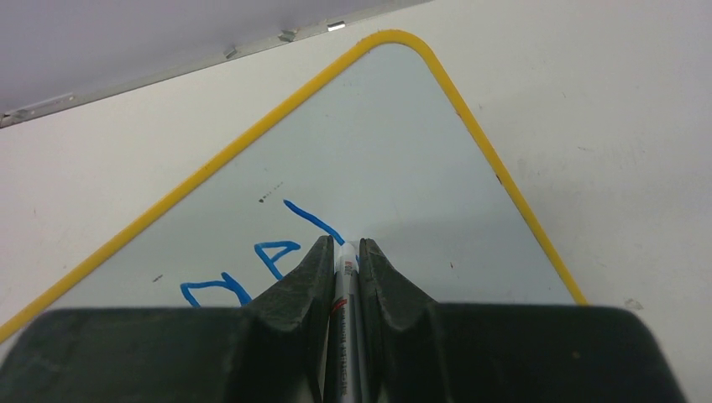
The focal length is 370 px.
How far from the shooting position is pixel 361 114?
175mm

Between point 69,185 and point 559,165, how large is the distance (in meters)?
0.654

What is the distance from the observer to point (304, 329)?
6.1cm

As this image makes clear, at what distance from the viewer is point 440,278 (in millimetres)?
205

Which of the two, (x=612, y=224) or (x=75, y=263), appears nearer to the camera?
(x=612, y=224)

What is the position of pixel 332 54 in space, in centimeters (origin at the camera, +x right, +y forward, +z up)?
(-2.7, 47.9, 19.2)

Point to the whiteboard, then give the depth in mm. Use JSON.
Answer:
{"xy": [386, 143], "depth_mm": 180}

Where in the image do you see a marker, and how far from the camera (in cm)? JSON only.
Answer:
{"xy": [342, 323], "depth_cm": 9.8}

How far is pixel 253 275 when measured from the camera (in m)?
0.182

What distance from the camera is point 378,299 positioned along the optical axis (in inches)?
3.27

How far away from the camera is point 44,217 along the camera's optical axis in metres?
0.534

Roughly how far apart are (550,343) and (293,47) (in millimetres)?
540

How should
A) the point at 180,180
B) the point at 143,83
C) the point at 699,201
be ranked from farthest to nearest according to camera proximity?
the point at 143,83, the point at 180,180, the point at 699,201

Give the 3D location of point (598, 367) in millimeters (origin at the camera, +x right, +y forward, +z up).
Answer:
(20, 30, -14)

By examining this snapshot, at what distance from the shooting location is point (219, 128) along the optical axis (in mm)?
491

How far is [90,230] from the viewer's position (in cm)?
49.5

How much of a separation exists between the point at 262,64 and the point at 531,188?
0.390 m

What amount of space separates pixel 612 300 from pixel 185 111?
21.71 inches
